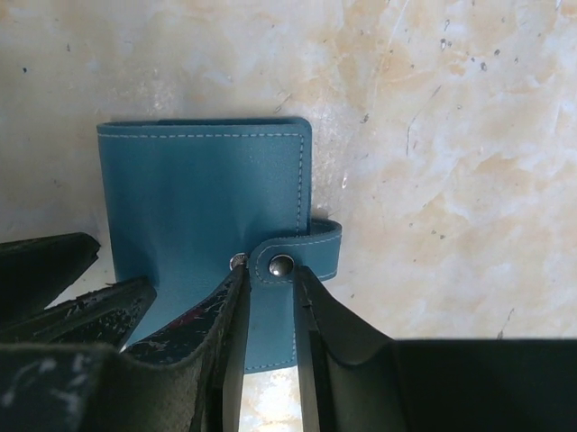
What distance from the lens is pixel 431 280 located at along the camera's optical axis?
0.192 meters

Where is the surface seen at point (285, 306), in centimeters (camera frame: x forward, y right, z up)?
(16.3, -0.1, -3.8)

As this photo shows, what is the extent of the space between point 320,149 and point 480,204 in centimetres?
8.4

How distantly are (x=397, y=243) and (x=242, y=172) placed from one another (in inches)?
3.25

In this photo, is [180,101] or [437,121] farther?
[437,121]

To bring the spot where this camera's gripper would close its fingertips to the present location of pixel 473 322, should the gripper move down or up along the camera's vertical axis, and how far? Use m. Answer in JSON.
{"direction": "down", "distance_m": 0.035}

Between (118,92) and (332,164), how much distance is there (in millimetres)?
86

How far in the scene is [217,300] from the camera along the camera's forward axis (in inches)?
4.13

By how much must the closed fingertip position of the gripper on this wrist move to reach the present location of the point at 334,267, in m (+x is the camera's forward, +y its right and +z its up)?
(0.015, 0.025, 0.000)

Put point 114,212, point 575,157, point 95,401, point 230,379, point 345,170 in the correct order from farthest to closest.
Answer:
point 575,157, point 345,170, point 114,212, point 230,379, point 95,401

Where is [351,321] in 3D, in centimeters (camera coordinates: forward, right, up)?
(9.1, 1.5, -2.5)

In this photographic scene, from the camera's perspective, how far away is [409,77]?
0.158 m

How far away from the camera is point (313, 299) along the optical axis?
107 millimetres

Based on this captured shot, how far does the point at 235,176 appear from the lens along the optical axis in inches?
5.58

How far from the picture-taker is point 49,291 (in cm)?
14.0

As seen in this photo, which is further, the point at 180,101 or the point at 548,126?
the point at 548,126

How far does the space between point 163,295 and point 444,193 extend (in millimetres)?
129

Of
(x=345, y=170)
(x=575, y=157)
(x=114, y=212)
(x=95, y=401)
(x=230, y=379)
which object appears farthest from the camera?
(x=575, y=157)

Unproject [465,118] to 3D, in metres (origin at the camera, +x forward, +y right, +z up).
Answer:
(0.168, 0.076, 0.042)

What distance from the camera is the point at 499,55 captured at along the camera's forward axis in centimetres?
16.2

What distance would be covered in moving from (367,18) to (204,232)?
102mm

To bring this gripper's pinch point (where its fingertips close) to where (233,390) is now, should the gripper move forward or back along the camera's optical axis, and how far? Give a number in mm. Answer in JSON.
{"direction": "back", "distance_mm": 43}

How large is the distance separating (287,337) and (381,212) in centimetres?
6.9

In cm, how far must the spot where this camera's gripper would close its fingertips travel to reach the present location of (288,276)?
0.9

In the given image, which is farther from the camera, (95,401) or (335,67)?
(335,67)

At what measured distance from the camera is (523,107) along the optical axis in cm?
17.2

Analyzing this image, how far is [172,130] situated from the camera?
133 mm
